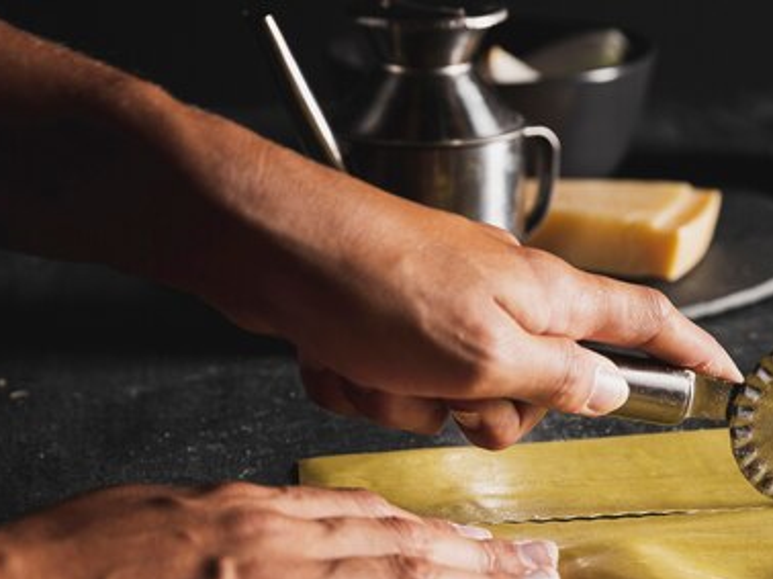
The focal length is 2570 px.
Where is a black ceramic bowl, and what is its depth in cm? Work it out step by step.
Position in the image: (581, 97)
Opposite edges: (512, 19), (626, 150)
Span in pixels = √((626 - 512)² + (150 - 19)²) = 174 px
Physical span ≈ 7.8 cm
Depth = focal length × physical span / span in pixels = 2570 × 7.8 / 174 = 115.2 cm
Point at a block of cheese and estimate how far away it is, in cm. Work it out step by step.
Position in the image: (630, 226)
Opposite edges: (538, 226), (714, 228)
Span in pixels = √((714 - 538)² + (228 - 226)²) = 176 px
Physical span ≈ 7.2 cm
Depth = focal length × physical span / span in pixels = 2570 × 7.2 / 176 = 105.1 cm
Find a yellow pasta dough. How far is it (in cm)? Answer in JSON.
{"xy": [722, 532], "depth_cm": 83.0}
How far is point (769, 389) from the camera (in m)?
0.822
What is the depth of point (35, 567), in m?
0.721
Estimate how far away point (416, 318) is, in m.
0.788
